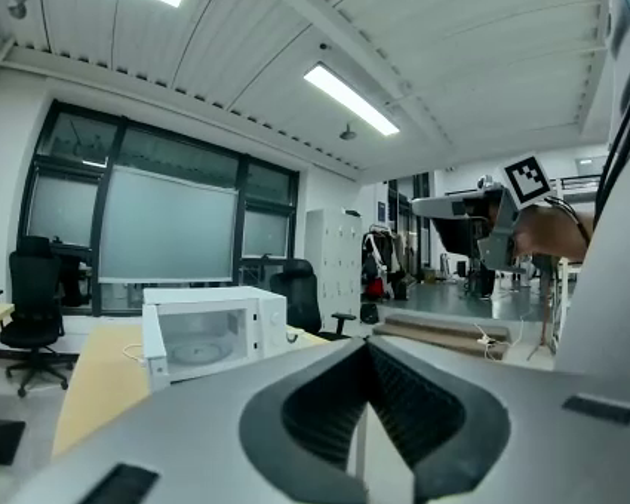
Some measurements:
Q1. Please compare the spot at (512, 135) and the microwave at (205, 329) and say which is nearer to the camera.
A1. the microwave at (205, 329)

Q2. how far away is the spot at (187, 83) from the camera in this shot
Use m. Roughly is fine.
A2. about 2.1 metres

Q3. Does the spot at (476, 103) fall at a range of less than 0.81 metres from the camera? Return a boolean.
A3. false

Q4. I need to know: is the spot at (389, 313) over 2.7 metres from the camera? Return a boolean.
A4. true

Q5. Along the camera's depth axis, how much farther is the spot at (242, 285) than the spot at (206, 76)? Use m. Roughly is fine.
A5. about 1.5 metres

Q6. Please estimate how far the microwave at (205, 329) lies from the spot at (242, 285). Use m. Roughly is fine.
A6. about 2.6 metres

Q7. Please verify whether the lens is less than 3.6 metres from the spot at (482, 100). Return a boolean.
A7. true

